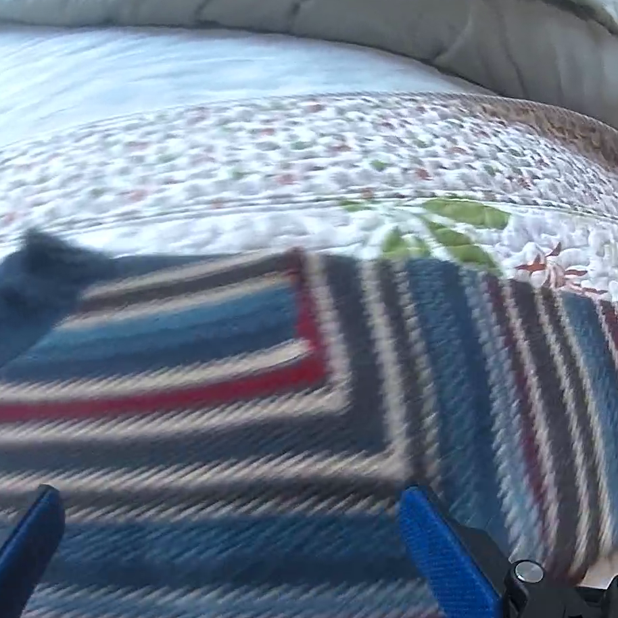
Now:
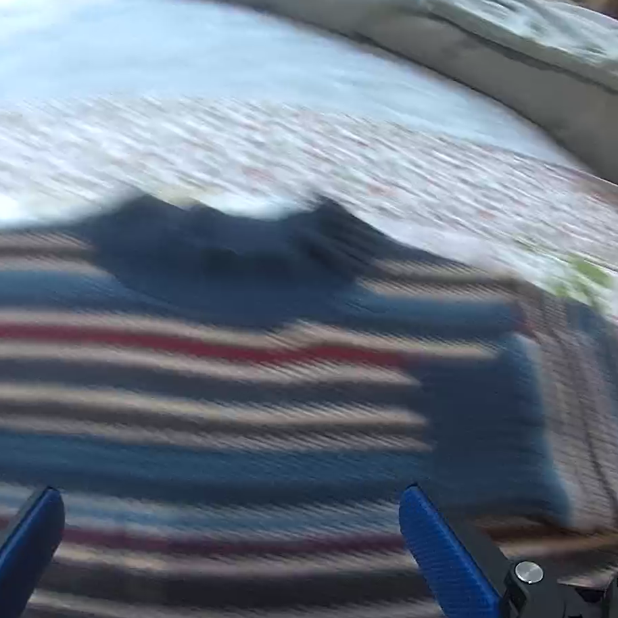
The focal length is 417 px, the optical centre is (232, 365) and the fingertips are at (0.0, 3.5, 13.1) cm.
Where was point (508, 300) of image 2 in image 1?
[287, 284]
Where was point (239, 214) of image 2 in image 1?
out of view
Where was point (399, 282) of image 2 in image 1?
[119, 305]
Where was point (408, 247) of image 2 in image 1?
[134, 257]
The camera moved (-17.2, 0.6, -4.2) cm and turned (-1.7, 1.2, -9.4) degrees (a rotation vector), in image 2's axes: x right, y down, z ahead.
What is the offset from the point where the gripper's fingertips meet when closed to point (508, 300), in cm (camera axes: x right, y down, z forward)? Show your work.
Same point in image 1: (287, 284)
Lens distortion: too large to triangulate
Depth ≈ 24.8 cm
Right of the camera ≈ 19.7 cm
Down from the camera ≈ -4.7 cm
Offset = (right, down, depth) − fingertips = (19.7, -4.7, 24.8) − (0.0, 3.5, 13.1) = (19.7, -8.2, 11.7) cm
If I closed now, would that point be between the fingertips? no
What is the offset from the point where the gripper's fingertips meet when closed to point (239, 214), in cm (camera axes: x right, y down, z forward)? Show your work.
Same point in image 1: out of view, so can't triangulate
Depth ≈ 26.2 cm
Right of the camera ≈ 0.4 cm
Down from the camera ≈ -10.0 cm
Offset = (right, down, depth) − fingertips = (0.4, -10.0, 26.2) − (0.0, 3.5, 13.1) = (0.4, -13.5, 13.1) cm
If I closed now, would that point be between the fingertips? no
